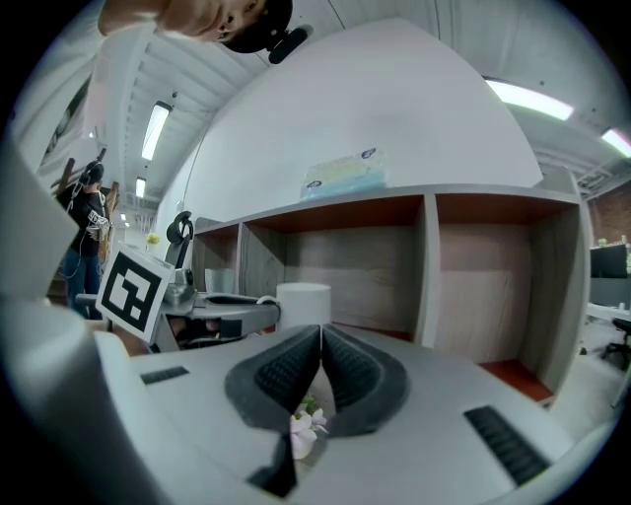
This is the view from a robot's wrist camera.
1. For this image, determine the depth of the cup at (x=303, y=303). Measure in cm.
18.0 cm
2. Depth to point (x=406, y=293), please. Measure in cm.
23.8 cm
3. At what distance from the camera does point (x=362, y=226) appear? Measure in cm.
28.3 cm
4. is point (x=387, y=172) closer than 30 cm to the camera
yes
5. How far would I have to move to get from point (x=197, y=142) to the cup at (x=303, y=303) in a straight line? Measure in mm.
2147 mm
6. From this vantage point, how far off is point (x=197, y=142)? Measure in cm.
119.6 cm
